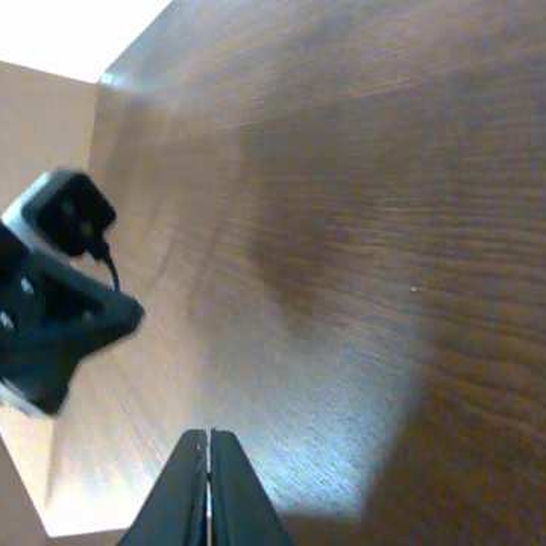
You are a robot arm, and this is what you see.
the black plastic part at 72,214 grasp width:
4.8 centimeters
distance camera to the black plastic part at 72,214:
30.1 centimeters
